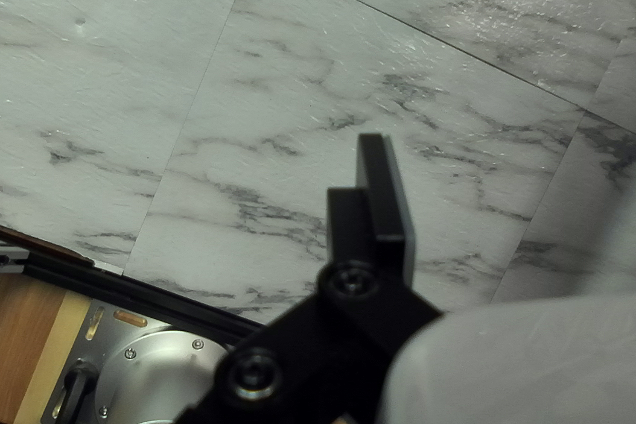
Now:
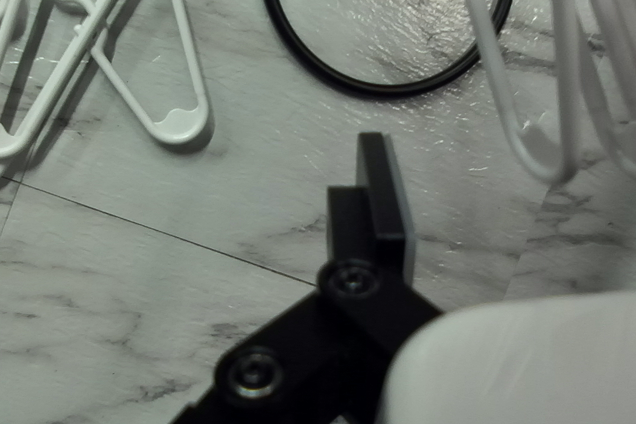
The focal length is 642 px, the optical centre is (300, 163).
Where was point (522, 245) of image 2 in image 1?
[623, 31]
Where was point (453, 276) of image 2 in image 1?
[567, 52]
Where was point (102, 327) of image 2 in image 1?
[305, 69]
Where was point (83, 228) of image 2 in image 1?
out of view
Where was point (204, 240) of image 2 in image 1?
[383, 7]
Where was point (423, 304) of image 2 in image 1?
on the gripper
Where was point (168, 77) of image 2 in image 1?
out of view
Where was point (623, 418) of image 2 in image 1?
on the gripper
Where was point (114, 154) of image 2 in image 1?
out of view
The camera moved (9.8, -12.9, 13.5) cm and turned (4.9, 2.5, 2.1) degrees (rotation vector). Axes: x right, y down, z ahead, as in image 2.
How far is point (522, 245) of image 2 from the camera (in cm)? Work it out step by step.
In image 1: (623, 31)
Lens distortion: small
Corrected for the turn = (623, 31) rotated by (-4.9, -2.5, -2.1) degrees = (580, 79)
Disparity in y = 79 - 245 = -166 px
Pixels from centre = 79 - 163 = -84 px
Depth = (focal length * move down - pixels from centre * move ahead) / disparity = (642 * (-12.9) - (-84) * 13.5) / (-166) = (-8281.8 - (-1134)) / (-166) = -7147.8 / (-166) = 43.1 cm
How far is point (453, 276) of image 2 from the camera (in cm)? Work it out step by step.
In image 1: (567, 52)
Lens distortion: small
Corrected for the turn = (567, 52) rotated by (-4.9, -2.5, -2.1) degrees = (529, 100)
Disparity in y = 100 - 276 = -176 px
Pixels from centre = 100 - 163 = -63 px
Depth = (focal length * move down - pixels from centre * move ahead) / disparity = (642 * (-12.9) - (-63) * 13.5) / (-176) = (-8281.8 - (-850.5)) / (-176) = -7431.3 / (-176) = 42.2 cm
